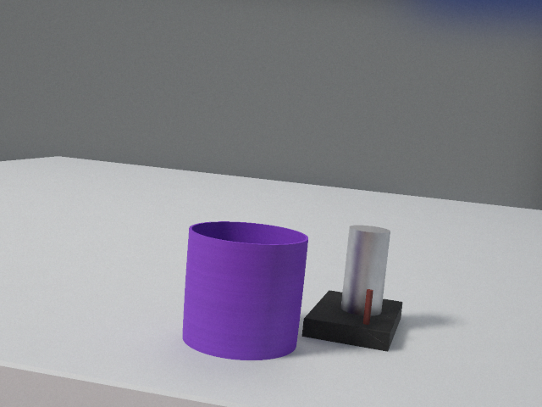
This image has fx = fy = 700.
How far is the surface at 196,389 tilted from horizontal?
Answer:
approx. 0 degrees
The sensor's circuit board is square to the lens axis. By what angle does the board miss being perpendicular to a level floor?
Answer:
approx. 8 degrees
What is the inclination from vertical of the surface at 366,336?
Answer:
approx. 0 degrees
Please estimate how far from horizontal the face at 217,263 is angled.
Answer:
approx. 90 degrees
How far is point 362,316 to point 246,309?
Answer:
approx. 108mm
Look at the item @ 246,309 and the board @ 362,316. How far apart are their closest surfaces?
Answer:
approx. 8mm
